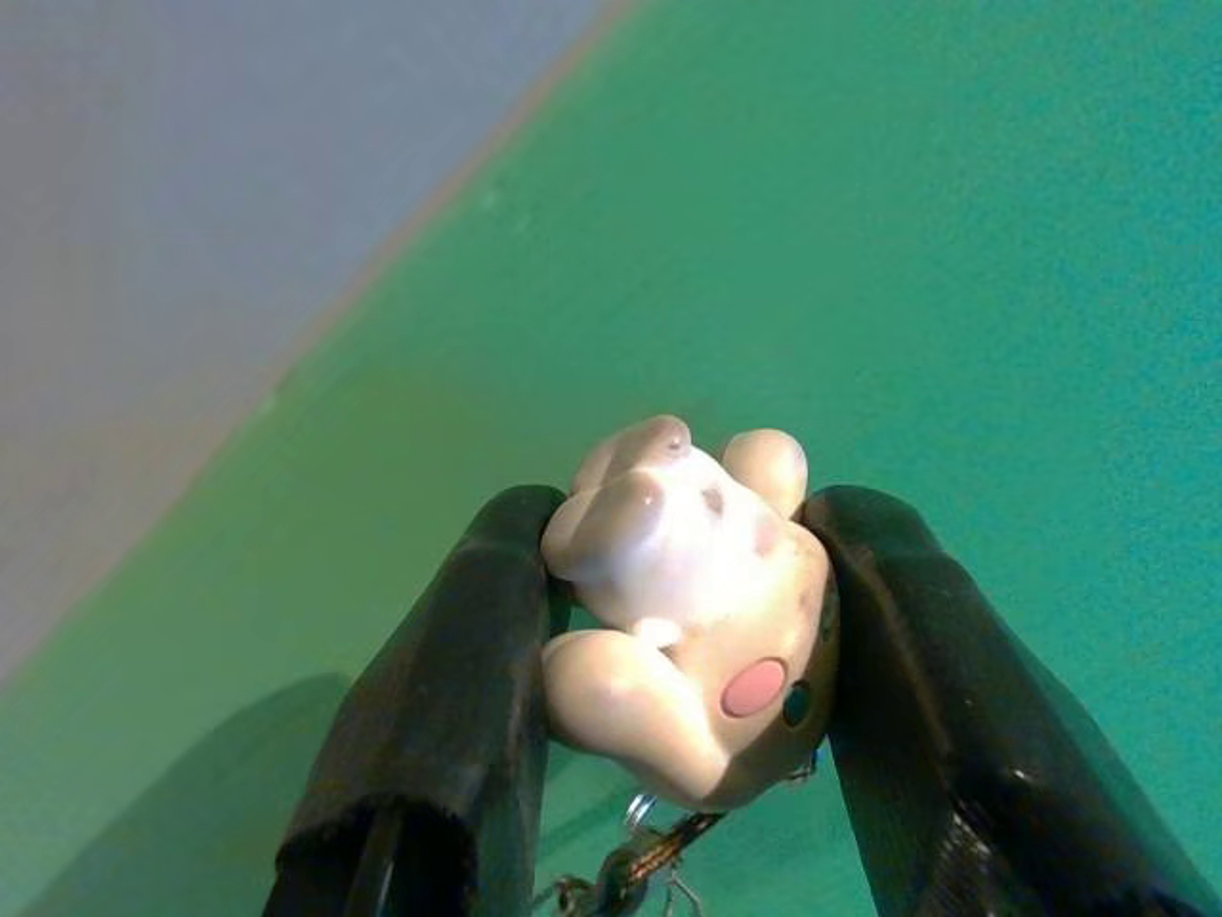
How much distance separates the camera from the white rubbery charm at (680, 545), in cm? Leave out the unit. 7.5
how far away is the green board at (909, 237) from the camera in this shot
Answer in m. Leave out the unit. 0.102
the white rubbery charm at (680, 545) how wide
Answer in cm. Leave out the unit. 2.4
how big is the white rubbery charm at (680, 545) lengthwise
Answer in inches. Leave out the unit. 1.5
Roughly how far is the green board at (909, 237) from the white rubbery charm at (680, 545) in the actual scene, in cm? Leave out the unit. 5.6
